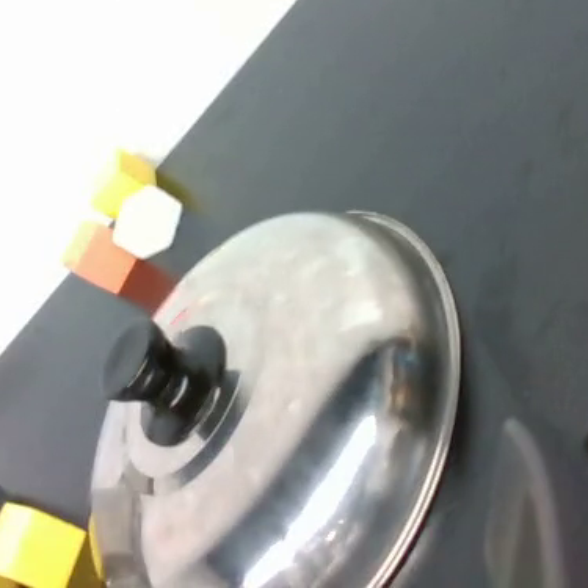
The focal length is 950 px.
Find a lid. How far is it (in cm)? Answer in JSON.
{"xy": [276, 431], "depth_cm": 36.2}
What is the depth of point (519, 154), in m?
0.39
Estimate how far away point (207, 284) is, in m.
0.46
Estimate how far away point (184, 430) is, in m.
0.40
